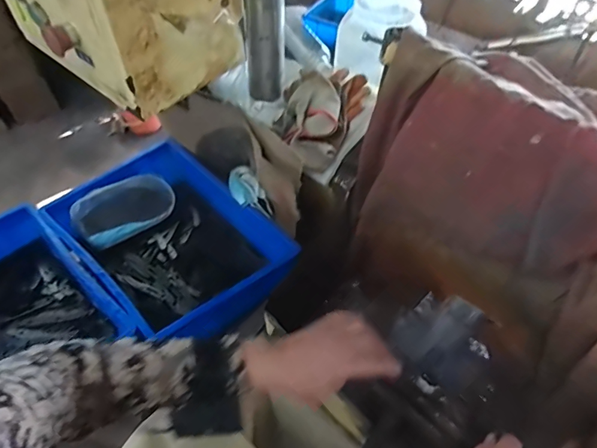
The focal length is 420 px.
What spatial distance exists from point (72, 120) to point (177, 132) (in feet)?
4.525

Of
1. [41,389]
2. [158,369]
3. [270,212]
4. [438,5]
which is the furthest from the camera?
[438,5]

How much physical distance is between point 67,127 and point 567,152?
214.3 cm

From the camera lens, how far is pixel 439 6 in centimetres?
240.1

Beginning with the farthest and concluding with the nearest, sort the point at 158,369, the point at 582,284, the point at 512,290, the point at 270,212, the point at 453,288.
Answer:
the point at 270,212
the point at 453,288
the point at 512,290
the point at 582,284
the point at 158,369

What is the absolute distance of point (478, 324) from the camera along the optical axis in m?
0.622

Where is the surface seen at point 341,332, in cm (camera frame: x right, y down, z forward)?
(5.0, 12.7, 49.0)

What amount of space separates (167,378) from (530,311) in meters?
0.450

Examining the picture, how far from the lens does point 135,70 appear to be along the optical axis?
509mm

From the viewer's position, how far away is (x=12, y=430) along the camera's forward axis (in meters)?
0.284

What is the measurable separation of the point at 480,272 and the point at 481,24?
2203mm

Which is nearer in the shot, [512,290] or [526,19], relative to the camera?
[512,290]

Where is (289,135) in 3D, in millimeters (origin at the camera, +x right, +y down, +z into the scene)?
(-15, -155, 734)

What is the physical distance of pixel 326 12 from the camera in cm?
107.8

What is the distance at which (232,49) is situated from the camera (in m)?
0.610

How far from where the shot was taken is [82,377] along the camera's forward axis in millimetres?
377

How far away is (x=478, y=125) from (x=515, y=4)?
6.929 ft

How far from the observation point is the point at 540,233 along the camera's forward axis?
0.508 meters

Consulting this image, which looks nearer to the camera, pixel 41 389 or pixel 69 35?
pixel 41 389

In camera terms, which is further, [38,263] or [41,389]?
[38,263]

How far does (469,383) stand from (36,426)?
2.006ft

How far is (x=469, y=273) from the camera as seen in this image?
0.576 m

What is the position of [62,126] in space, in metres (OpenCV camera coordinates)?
(-1.138, -0.470, 2.054)
